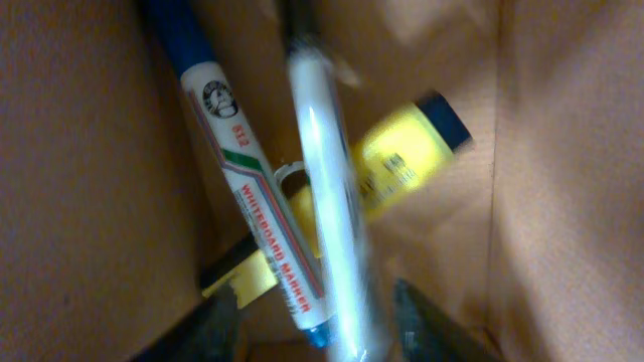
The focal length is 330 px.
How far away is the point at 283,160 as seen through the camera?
0.472 ft

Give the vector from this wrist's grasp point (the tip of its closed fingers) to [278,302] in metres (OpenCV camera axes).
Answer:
(-0.022, 0.031, 0.080)

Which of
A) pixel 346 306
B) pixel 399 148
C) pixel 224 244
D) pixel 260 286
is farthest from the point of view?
pixel 224 244

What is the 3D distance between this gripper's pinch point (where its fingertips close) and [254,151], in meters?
0.051

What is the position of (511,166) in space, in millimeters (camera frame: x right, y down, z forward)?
(79, -6, 134)

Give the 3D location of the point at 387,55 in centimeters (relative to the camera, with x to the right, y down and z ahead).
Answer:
(2.8, -5.0, 13.1)

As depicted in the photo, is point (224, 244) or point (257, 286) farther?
point (224, 244)

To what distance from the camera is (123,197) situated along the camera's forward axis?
0.321 feet

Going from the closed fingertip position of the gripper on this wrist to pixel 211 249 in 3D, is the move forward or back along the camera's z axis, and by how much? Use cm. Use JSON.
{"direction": "forward", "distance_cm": 5.8}

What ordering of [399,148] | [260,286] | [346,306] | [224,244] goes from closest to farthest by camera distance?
[346,306] < [399,148] < [260,286] < [224,244]

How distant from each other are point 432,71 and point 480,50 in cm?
2.0

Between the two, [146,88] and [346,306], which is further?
[146,88]

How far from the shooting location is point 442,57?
0.427 feet

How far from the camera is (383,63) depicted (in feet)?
0.432

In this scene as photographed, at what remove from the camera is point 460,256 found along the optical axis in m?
0.163

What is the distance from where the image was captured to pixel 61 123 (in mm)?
78

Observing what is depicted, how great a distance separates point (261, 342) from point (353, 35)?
166mm

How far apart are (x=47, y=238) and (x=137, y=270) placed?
0.033 meters

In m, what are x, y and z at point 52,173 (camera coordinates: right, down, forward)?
(-0.061, -0.001, 0.074)

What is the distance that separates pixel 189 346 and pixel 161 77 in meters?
0.105

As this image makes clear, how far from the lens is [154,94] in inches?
4.80

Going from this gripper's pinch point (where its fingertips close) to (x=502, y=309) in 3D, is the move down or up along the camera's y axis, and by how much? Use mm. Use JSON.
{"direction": "down", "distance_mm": 28}

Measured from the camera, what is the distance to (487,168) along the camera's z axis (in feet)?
0.479

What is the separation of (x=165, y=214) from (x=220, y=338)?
0.059 meters

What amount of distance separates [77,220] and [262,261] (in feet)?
0.200

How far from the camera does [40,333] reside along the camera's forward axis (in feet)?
0.220

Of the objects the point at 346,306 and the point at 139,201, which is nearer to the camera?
the point at 346,306
